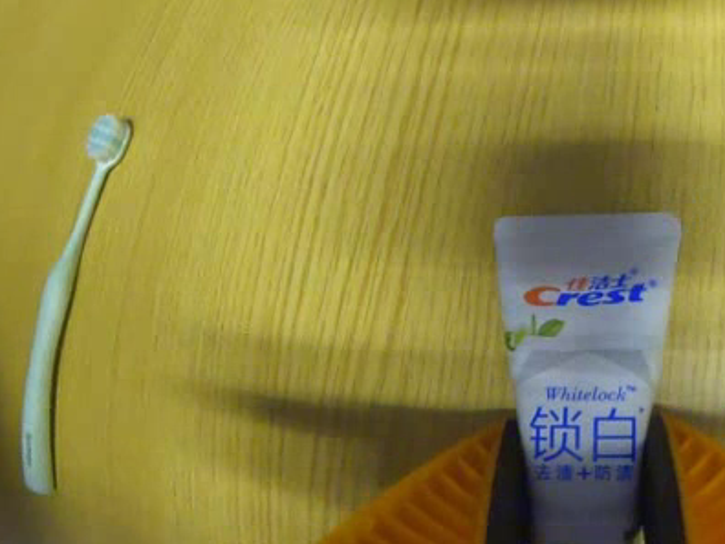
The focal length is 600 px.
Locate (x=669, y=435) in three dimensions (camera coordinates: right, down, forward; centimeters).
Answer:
(6.5, 4.5, 11.5)

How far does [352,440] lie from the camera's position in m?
0.173

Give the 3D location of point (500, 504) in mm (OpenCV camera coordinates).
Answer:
(23, 53, 108)

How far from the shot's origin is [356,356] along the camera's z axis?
0.176m

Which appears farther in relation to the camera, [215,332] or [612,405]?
[215,332]

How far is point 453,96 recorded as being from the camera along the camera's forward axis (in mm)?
177

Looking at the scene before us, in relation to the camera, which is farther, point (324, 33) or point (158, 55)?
point (158, 55)

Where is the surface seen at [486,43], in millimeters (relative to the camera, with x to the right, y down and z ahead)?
(37, -85, 176)

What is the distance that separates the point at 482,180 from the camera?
16.8cm

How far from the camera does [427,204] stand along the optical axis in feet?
0.572

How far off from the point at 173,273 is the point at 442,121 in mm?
115

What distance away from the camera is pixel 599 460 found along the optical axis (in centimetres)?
11.6

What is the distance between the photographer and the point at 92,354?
0.225m

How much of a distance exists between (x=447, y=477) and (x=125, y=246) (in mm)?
163

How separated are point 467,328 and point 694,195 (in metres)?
0.077

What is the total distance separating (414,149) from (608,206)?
6.4 cm

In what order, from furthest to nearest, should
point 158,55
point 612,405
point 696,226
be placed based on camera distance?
point 158,55, point 696,226, point 612,405

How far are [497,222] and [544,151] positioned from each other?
0.034 metres

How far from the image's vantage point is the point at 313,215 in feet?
0.623

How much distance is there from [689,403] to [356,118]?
14.3 cm

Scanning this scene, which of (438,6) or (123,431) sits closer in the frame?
(438,6)

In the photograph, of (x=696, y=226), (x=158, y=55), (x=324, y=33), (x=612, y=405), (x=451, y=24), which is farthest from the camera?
(x=158, y=55)

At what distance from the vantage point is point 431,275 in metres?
0.170
